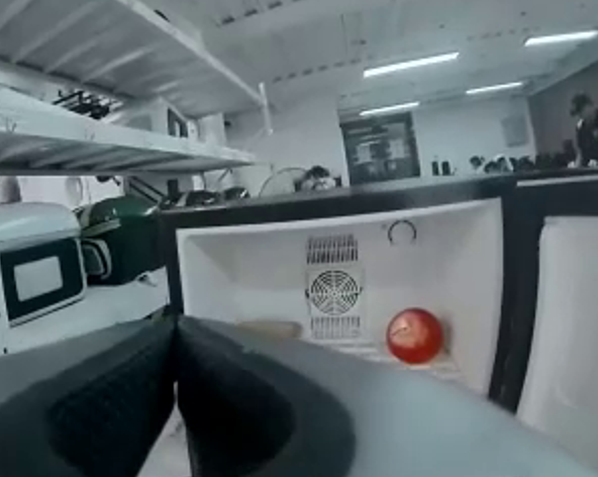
Operator: Is pixel (364, 33) nearer to the point the photo was taken from than pixel (209, 73)? Format: JSON
Robot: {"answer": false}
Operator: At what distance from the camera does pixel (429, 152) appear (feet)? Format: JSON
Robot: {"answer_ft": 17.0}
Operator: Estimate the distance from the camera to pixel (312, 231). (in feet) Format: JSON
Robot: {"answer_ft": 1.9}
Operator: Pixel (63, 249) further away than pixel (409, 25)? Format: JSON
Robot: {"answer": false}
Operator: Distance of pixel (217, 130) from the lens (feet)? Format: JSON
Robot: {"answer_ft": 7.4}
